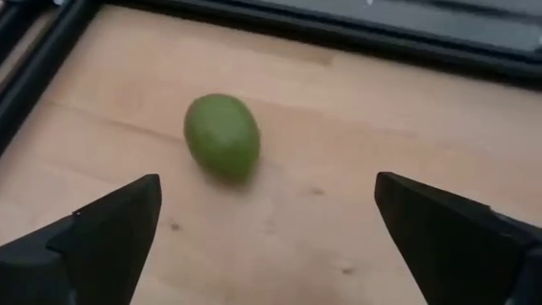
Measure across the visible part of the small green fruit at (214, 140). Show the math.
Physical size ≈ 4.7 cm
Edges: (185, 140), (260, 140)
Size in the image = 260 - 185 = 75 px
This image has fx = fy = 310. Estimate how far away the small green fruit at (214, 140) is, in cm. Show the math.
Distance = focal length · physical size / size in the image = 310 · 4.7 / 75 = 19.4 cm
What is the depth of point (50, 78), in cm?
25.8
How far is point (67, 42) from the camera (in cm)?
26.6
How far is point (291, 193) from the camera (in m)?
0.208
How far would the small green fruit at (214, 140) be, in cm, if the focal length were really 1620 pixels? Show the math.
Distance = focal length · physical size / size in the image = 1620 · 4.7 / 75 = 101.5 cm
